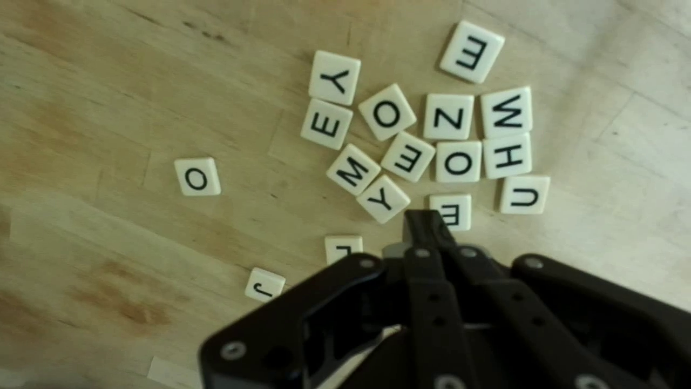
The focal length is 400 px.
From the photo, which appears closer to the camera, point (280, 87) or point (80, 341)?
point (280, 87)

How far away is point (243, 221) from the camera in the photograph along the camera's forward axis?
0.662 ft

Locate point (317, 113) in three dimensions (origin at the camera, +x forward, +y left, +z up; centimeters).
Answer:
(16.9, 1.3, 3.5)

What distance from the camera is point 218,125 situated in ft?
0.590

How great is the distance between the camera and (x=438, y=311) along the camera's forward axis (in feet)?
0.302

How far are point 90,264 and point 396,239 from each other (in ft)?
0.569

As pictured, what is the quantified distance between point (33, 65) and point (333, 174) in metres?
0.142

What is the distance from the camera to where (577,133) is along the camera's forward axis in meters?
0.166

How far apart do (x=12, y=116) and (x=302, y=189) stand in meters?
0.142

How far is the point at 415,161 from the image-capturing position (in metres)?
0.174

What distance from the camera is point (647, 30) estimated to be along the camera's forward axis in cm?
14.7

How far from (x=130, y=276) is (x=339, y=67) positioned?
169mm

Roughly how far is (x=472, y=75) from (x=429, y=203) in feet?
0.194

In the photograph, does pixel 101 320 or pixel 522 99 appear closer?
pixel 522 99

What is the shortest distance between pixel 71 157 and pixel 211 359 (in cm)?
16.6

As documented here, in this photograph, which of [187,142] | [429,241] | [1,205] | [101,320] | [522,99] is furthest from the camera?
[101,320]

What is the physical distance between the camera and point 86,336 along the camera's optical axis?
252 mm

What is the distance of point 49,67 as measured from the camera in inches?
6.93

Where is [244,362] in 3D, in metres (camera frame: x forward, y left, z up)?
(0.083, 0.022, -0.035)

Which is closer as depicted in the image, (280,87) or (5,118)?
(280,87)

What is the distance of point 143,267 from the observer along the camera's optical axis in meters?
0.222

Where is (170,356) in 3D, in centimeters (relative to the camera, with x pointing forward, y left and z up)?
(25.3, 11.3, -10.2)

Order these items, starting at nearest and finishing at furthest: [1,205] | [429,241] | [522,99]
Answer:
[429,241] < [522,99] < [1,205]
